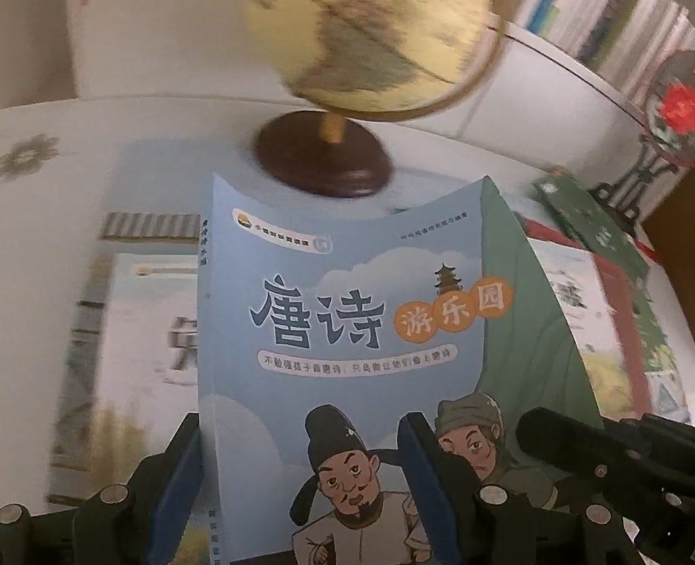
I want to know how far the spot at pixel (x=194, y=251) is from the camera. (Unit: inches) ~10.3 inches
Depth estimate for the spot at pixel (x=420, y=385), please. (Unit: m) ~0.156 metres
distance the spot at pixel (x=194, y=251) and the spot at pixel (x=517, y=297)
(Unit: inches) ~8.5 inches
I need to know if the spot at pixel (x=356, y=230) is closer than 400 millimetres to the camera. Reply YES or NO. YES
